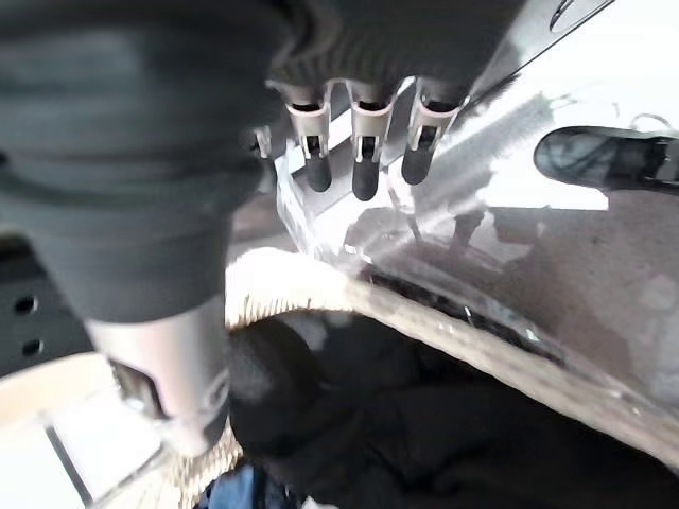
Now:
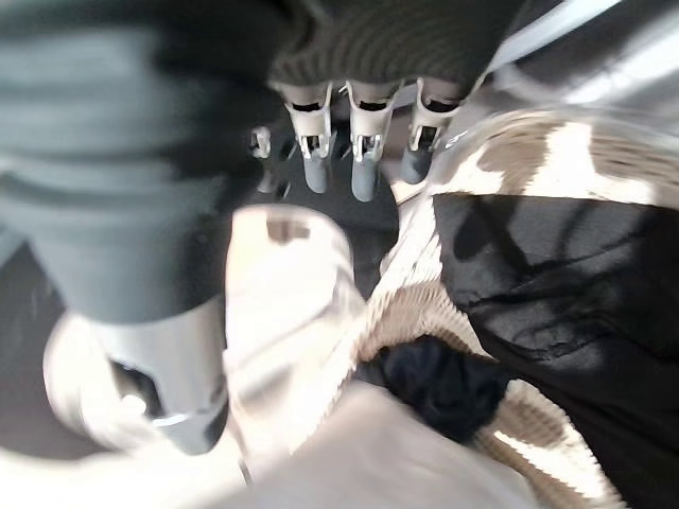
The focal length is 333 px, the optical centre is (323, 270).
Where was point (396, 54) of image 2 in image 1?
on the gripper
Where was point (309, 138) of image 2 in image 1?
on the gripper
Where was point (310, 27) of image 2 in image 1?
on the gripper
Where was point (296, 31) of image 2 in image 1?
on the gripper
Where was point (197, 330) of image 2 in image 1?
on the gripper
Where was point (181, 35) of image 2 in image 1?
on the gripper
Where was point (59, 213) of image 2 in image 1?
on the gripper
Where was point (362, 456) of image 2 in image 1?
out of view
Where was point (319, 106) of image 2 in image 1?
on the gripper
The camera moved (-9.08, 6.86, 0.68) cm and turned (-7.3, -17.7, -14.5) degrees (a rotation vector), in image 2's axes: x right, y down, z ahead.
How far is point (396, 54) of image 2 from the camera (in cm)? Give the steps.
Match in image 1: it moves with the camera, so can't triangulate
Depth ~ 6.7 cm
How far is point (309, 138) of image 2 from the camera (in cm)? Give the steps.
Match in image 1: it moves with the camera, so can't triangulate
Depth ~ 14.7 cm
